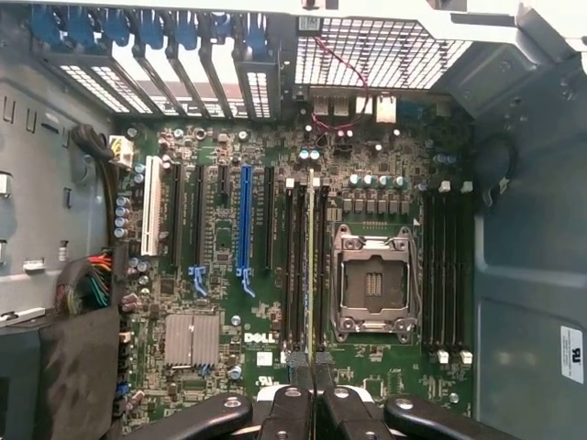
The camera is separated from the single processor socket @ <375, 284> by 12.6 inches.
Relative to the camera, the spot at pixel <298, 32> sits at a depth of 8.0 inches.
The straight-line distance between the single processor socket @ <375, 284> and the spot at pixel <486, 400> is 5.2 inches.
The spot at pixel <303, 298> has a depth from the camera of 12.5 inches.
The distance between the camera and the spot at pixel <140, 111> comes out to 12.2 inches.
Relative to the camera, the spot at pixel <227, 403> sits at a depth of 3.4 inches.
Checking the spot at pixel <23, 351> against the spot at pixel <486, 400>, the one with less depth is the spot at pixel <23, 351>.
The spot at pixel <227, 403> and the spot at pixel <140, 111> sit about 11.4 inches from each other.
